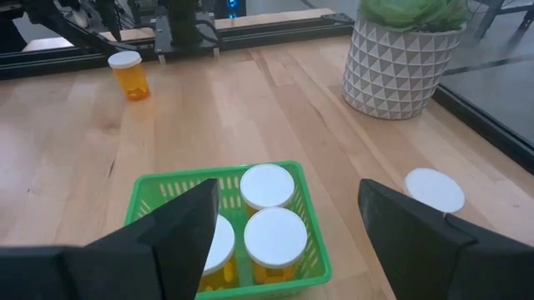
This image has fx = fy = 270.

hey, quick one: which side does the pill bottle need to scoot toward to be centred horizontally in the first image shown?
right
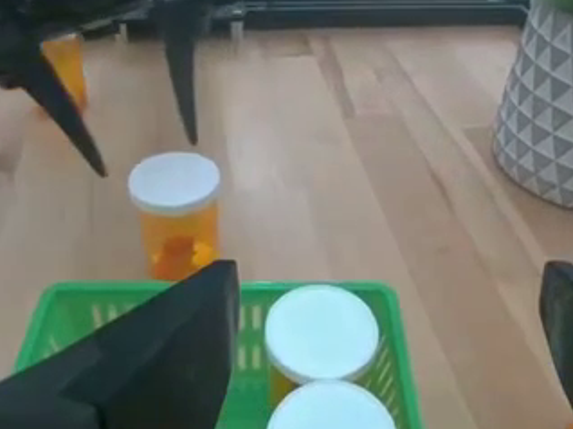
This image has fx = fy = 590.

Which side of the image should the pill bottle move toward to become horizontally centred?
right
